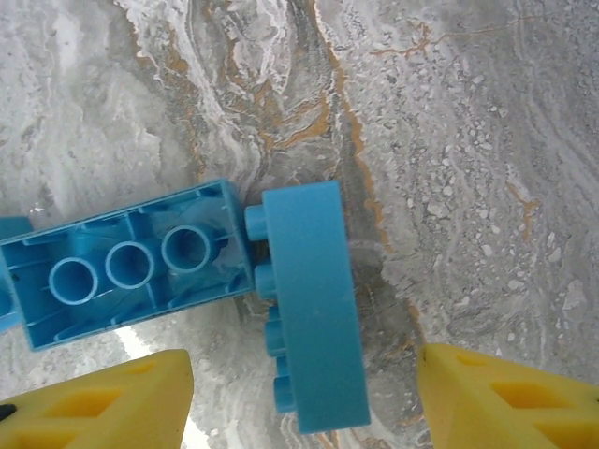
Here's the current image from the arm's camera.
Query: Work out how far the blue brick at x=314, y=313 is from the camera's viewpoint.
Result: Approximately 92 mm.
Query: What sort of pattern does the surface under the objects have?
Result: Grey marbled, with white and orange-brown veins
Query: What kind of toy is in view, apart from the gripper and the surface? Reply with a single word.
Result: Bricks
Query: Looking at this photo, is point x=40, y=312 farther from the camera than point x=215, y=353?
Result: Nope.
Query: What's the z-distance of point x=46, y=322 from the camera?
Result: I'd estimate 101 mm.
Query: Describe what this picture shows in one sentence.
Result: Blue toy building bricks lie on a grey marbled surface, with the yellow fingers of a gripper at the bottom corners.
